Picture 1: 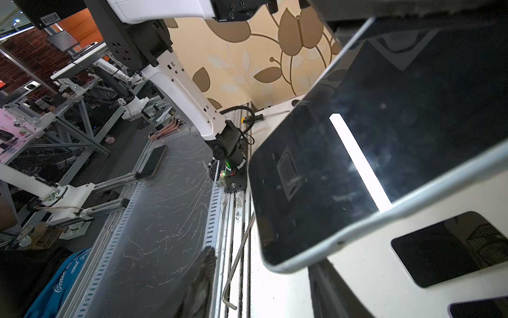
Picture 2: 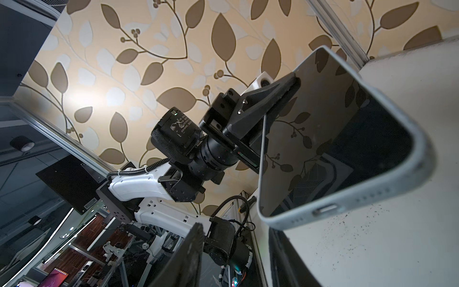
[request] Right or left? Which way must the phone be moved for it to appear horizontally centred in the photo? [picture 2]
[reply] left
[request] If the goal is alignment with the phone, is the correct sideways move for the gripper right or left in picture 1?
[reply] right
